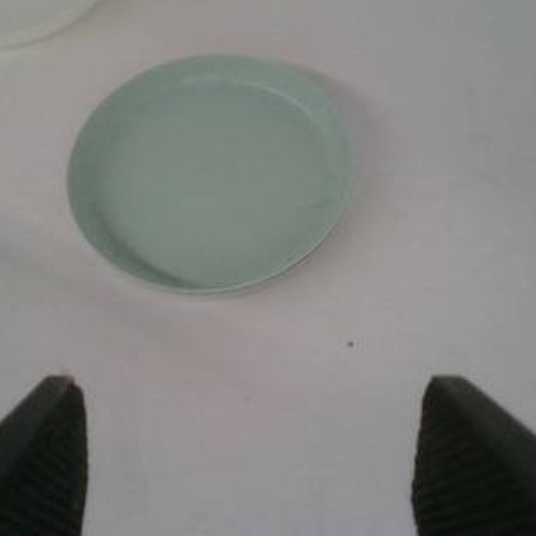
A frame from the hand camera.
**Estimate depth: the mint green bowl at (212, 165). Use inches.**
21.0 inches

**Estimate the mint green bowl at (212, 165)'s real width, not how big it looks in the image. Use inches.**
7.3 inches

